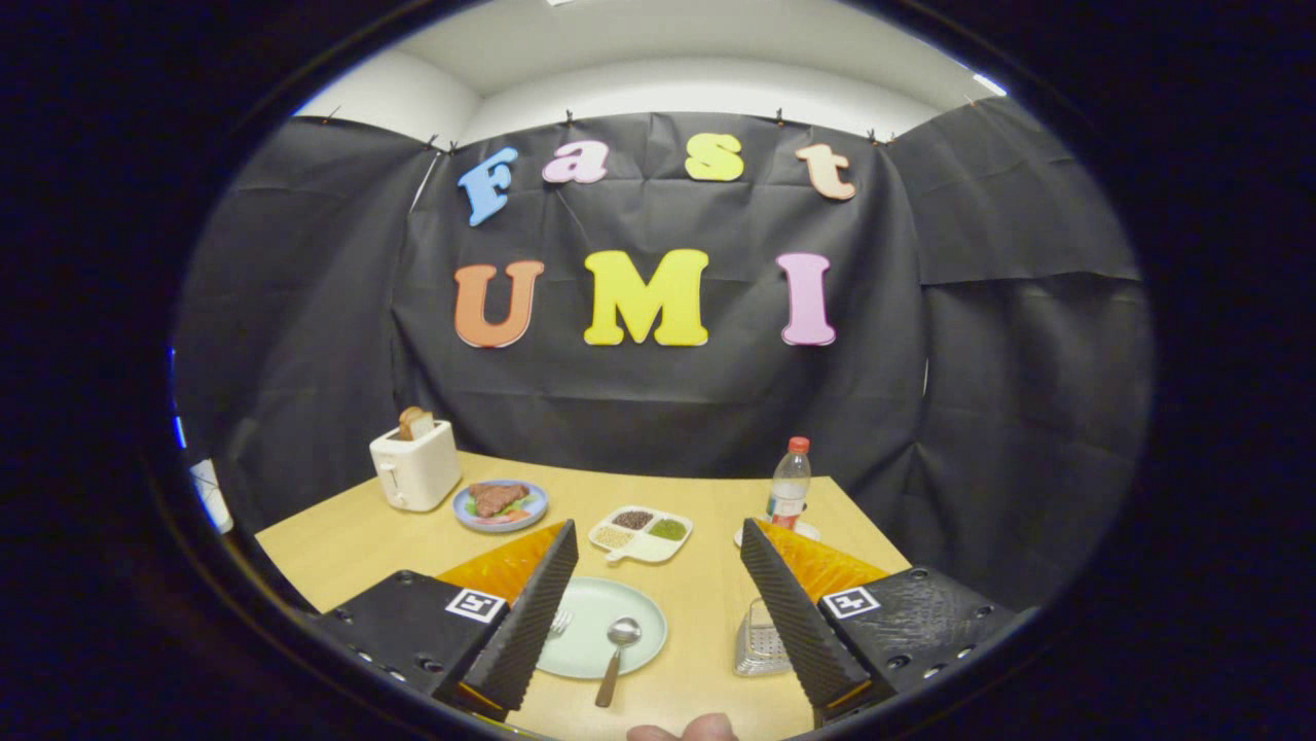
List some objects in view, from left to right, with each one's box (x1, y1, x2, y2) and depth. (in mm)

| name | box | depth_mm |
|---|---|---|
| white toaster | [369, 420, 462, 511] | 461 |
| bread slice | [399, 405, 434, 442] | 511 |
| blue plate | [452, 480, 548, 533] | 566 |
| colorful letter | [454, 260, 544, 348] | 906 |
| colorful letter | [458, 147, 518, 226] | 860 |
| steak | [469, 484, 528, 518] | 538 |
| colorful letter | [542, 140, 609, 183] | 862 |
| colorful letter | [584, 249, 708, 346] | 919 |
| white plate | [588, 505, 693, 564] | 481 |
| colorful letter | [685, 133, 744, 181] | 870 |
| plastic bottle | [768, 436, 811, 530] | 471 |
| colorful letter | [776, 253, 836, 345] | 918 |
| colorful letter | [795, 143, 856, 201] | 862 |

